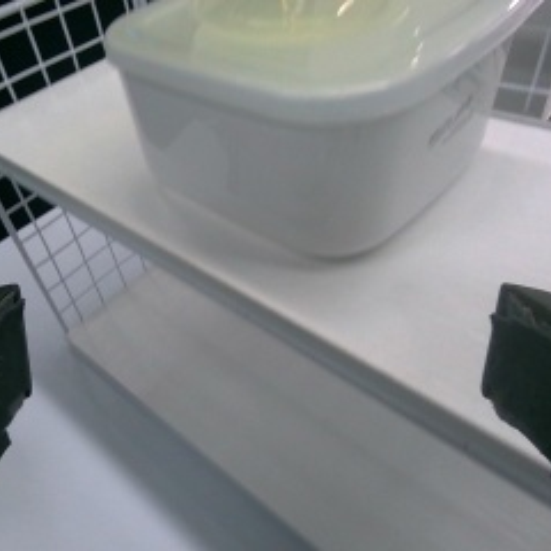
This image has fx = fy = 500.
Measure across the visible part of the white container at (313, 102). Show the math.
Actual size ≈ 12.8 cm
Opposite edges: (138, 128), (483, 128)
Apparent size = 483 - 138 = 345 px
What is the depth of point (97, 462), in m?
0.35
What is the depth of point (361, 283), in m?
0.16
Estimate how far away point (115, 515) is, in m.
0.32
